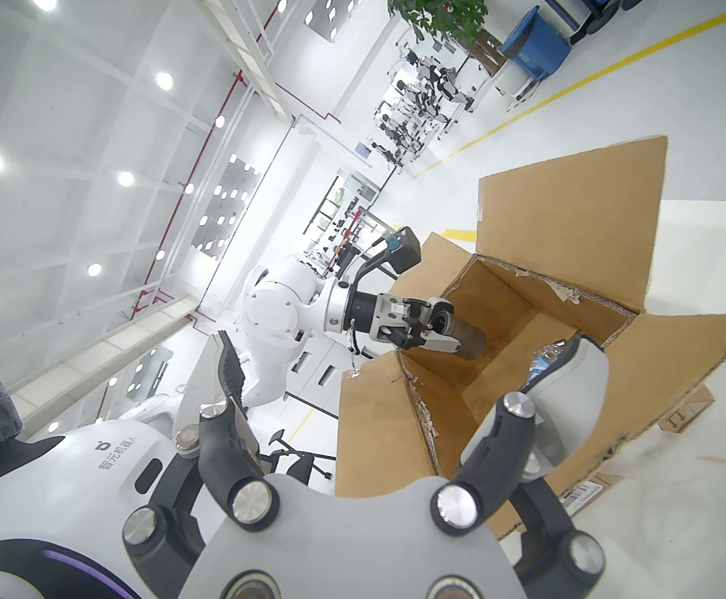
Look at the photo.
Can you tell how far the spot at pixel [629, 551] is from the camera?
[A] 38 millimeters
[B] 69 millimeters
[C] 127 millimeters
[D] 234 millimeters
D

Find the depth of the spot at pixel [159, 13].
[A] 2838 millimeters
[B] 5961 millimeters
A

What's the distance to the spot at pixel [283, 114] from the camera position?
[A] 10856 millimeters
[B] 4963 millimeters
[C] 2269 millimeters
B

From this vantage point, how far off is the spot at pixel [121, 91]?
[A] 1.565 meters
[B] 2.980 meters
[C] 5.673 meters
B

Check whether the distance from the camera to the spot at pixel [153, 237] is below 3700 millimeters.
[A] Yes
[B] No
B

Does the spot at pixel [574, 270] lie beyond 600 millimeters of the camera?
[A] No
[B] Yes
A

